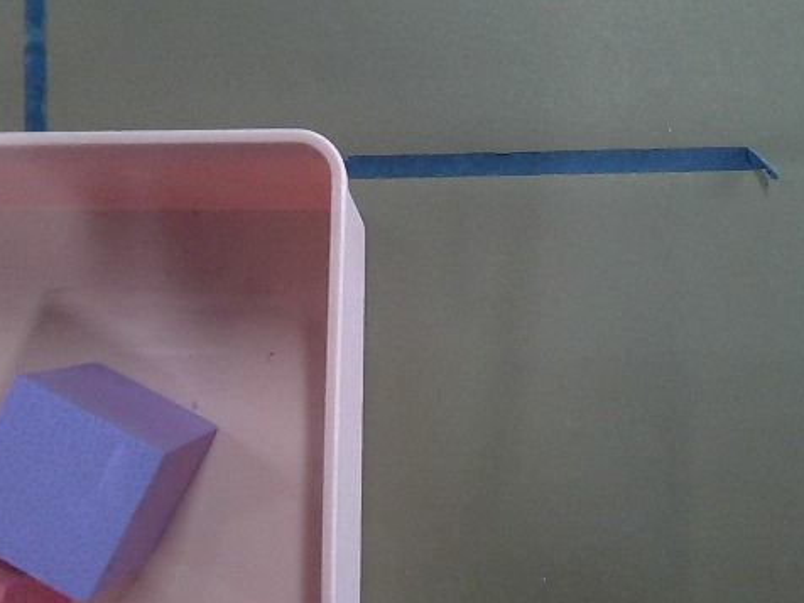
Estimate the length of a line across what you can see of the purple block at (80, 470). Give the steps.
Actual span ≈ 8.2 cm
Edges: (26, 572), (129, 380)
Span in pixels = √((129 - 26)² + (572 - 380)²) = 218 px
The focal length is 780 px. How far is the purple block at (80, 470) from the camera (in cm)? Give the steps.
Depth = focal length × actual span / span in pixels = 780 × 8.2 / 218 = 29.3 cm
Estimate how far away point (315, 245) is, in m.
0.336
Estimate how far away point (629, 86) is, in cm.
33.1
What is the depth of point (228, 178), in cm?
28.0
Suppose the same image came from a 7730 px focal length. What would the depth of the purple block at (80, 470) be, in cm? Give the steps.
Depth = focal length × actual span / span in pixels = 7730 × 8.2 / 218 = 290.8 cm
